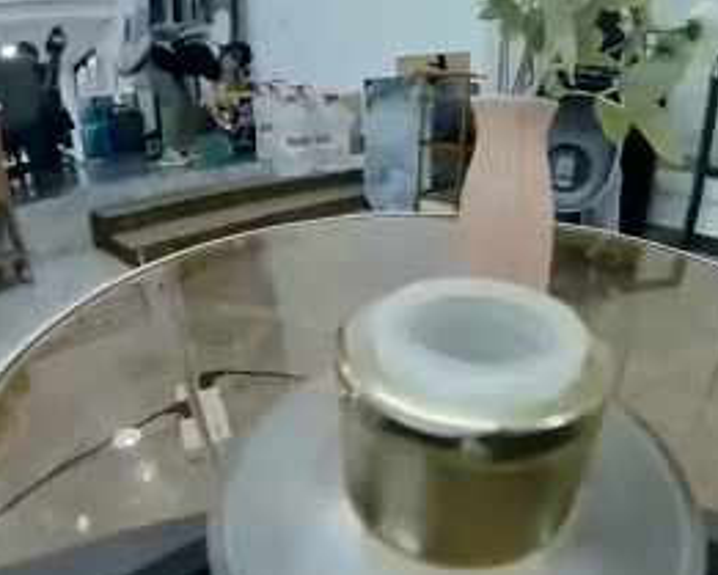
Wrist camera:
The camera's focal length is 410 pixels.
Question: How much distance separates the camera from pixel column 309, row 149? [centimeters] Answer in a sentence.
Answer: The distance between the lens and pixel column 309, row 149 is 276 centimeters.

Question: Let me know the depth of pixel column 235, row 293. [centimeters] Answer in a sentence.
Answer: In this image, the depth of pixel column 235, row 293 is roughly 40 centimeters.

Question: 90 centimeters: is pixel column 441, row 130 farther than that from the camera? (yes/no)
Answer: Yes.

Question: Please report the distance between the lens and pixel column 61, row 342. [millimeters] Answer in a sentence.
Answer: The camera is separated from pixel column 61, row 342 by 264 millimeters.

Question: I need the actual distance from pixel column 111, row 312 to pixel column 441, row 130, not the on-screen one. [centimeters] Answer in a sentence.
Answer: distance from pixel column 111, row 312 to pixel column 441, row 130 is roughly 202 centimeters

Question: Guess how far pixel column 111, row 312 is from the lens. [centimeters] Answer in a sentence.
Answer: Measured from the camera, pixel column 111, row 312 is 31 centimeters away.

